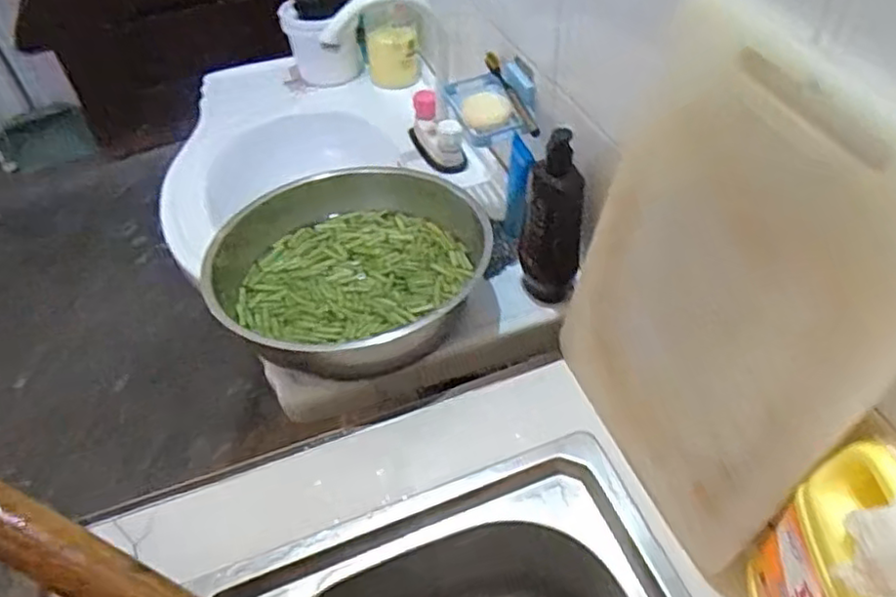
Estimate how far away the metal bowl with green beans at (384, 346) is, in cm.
75.4
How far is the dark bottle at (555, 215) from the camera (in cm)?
73.8
